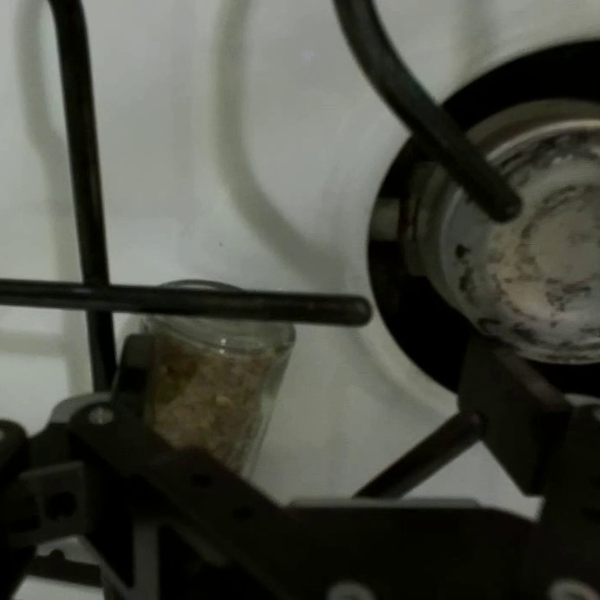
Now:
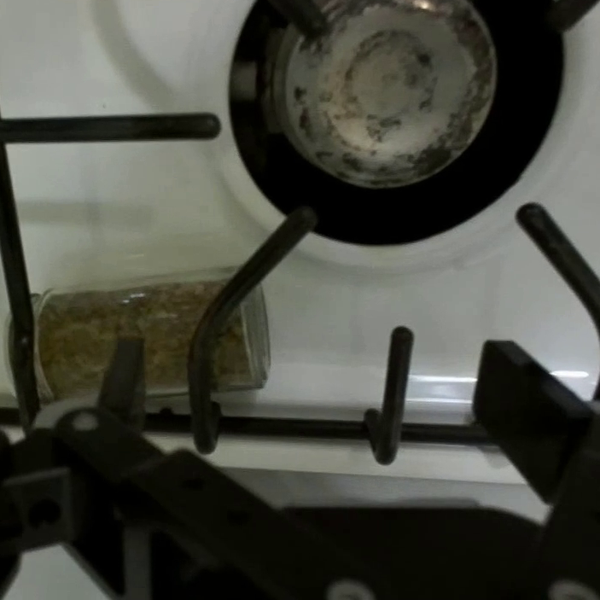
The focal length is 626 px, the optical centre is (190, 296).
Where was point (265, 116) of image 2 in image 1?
[406, 257]
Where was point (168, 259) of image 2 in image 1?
[282, 411]
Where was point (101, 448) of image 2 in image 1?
on the gripper
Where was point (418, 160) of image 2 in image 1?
out of view
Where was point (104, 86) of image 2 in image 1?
[222, 223]
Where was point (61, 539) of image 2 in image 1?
on the gripper
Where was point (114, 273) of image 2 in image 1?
hidden
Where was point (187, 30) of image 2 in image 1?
[322, 167]
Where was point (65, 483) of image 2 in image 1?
on the gripper
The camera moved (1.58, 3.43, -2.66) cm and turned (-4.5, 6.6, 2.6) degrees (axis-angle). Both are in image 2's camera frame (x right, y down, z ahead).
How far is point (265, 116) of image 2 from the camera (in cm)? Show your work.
Same point in image 1: (406, 257)
Lens distortion: small
Without the rotation = (406, 257) rotated by (4.5, -6.6, -2.6) degrees = (326, 201)
Disparity in y = 201 - 116 = 85 px
Pixels from centre = 201 - 296 = -95 px
Depth = (focal length * move down - pixels from centre * move ahead) / disparity = (626 * 3.43 - (-95) * (-2.66)) / 85 = (2147.18 - 252.7) / 85 = 1894.48 / 85 = 22.3 cm
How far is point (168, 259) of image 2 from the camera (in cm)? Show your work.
Same point in image 1: (282, 411)
Lens distortion: small
Without the rotation = (282, 411) rotated by (4.5, -6.6, -2.6) degrees = (213, 357)
Disparity in y = 357 - 259 = 98 px
Pixels from centre = 357 - 296 = 61 px
Depth = (focal length * move down - pixels from centre * move ahead) / disparity = (626 * 3.43 - 61 * (-2.66)) / 98 = (2147.18 - (-162.26)) / 98 = 2309.44 / 98 = 23.6 cm
